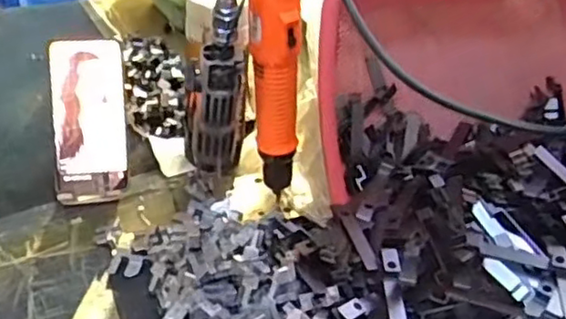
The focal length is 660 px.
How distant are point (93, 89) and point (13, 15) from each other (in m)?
0.512

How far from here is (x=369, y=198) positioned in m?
0.649

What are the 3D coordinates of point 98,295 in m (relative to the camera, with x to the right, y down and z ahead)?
(-0.170, 0.126, 0.611)

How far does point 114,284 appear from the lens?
2.043 feet

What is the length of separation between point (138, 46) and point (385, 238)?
55.2cm

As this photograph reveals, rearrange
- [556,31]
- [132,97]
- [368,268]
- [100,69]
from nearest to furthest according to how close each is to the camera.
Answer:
1. [368,268]
2. [100,69]
3. [556,31]
4. [132,97]

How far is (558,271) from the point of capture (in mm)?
583

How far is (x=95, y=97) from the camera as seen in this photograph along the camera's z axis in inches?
27.49

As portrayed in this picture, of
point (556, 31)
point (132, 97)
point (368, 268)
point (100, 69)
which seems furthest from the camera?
point (132, 97)

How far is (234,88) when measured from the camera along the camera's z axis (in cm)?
58.6

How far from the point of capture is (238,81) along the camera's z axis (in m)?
0.582

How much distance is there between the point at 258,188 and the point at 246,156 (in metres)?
0.048

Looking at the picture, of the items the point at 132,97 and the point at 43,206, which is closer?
the point at 43,206

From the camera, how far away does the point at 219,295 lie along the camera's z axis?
582 millimetres

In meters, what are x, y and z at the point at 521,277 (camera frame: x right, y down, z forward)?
(0.216, 0.107, 0.598)

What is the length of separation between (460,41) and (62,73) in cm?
48.0

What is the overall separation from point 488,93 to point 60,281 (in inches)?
21.66

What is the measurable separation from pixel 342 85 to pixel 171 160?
22.1 cm

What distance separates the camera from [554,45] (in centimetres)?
77.6

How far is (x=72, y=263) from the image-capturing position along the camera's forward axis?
646 millimetres

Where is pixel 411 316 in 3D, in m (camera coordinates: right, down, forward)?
(0.110, 0.135, 0.566)

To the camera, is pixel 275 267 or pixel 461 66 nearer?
pixel 275 267

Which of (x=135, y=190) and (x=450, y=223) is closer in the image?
(x=450, y=223)
